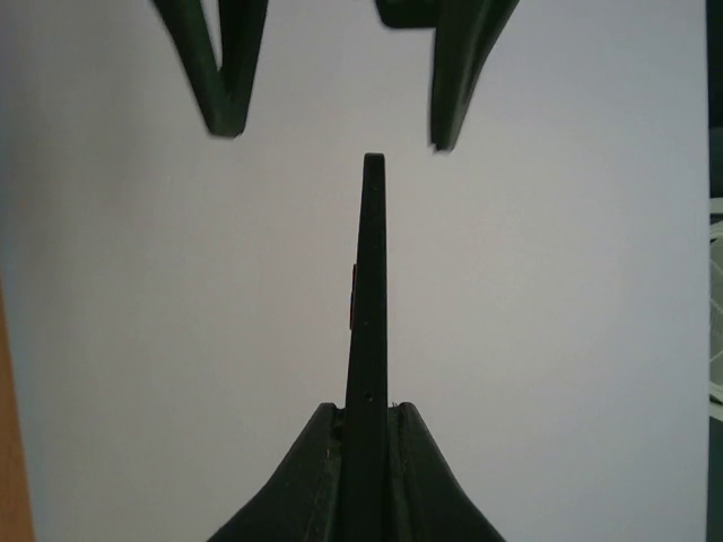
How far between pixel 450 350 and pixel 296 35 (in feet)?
1.455

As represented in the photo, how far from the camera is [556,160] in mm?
600

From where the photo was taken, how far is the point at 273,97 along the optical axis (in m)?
0.533

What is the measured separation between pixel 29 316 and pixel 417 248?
0.471 metres

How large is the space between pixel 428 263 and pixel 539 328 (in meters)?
0.186

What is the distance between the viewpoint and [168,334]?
0.535 m

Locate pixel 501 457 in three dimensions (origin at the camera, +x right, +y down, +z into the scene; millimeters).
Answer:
(197, 267, 620)

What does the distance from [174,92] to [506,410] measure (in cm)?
59.4

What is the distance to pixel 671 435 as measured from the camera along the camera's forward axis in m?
0.661

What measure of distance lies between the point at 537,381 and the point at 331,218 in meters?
0.366

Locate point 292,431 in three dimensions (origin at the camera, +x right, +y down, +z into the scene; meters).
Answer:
(-0.089, 0.210, 0.568)

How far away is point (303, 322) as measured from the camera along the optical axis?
0.559 m

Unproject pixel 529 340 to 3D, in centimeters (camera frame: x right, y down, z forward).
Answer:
(23.4, 9.9, 61.3)

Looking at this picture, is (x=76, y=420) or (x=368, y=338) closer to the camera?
(x=368, y=338)

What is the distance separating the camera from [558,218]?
1.989 ft

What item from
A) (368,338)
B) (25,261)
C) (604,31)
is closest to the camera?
(368,338)

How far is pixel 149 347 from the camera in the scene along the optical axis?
533mm

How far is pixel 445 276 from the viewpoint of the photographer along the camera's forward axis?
1.920 feet

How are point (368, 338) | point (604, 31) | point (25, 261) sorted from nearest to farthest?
1. point (368, 338)
2. point (25, 261)
3. point (604, 31)

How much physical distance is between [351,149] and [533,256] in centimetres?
28.6

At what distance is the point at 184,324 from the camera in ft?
1.762

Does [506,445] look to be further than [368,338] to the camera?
Yes
